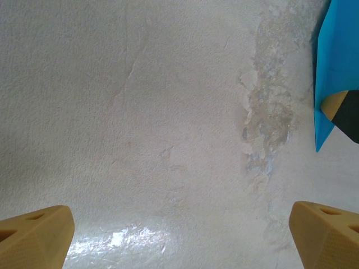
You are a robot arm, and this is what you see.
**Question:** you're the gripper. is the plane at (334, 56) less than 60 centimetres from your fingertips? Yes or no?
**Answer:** yes

